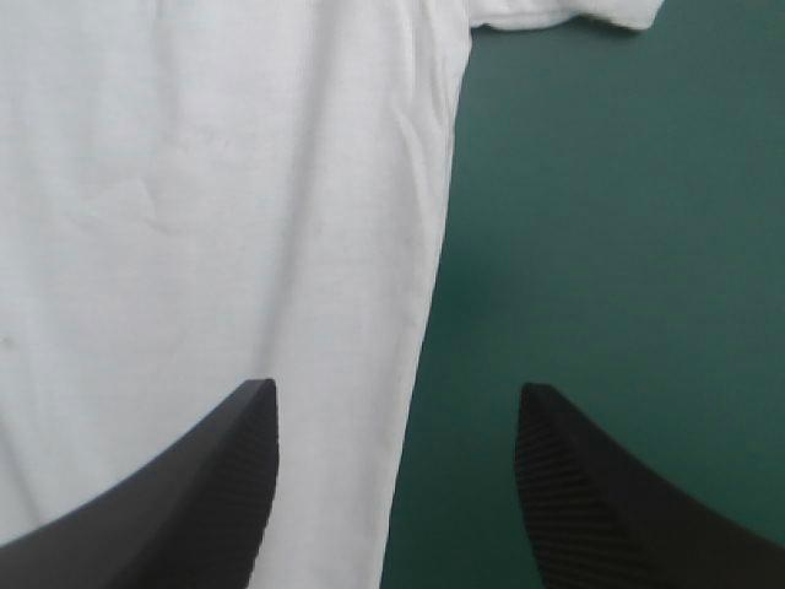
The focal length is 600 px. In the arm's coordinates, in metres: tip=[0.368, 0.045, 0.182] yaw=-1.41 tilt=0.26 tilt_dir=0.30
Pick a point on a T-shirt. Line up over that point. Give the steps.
T-shirt: pixel (184, 184)
Where the gripper would land: (403, 326)
Error right in the image: about -0.079 m
Error up in the image: about 0.049 m
Image right, in the arm's axes = (cos(yaw), sin(yaw)) = (cos(-1.41), sin(-1.41)) = (0.160, -0.987)
Image up, in the arm's axes = (-sin(yaw), cos(yaw)) = (0.987, 0.160)
Move = error right * image right + error up * image up = -0.079 * (0.160, -0.987) + 0.049 * (0.987, 0.160) = (0.036, 0.086) m
Goal = tip + move = (0.368, 0.045) + (0.036, 0.086) = (0.404, 0.131) m
Distance to move = sqrt(0.036^2 + 0.086^2) = 0.093 m
Lined up before the move (within 0.02 m)? 0.093 >= 0.02, so no
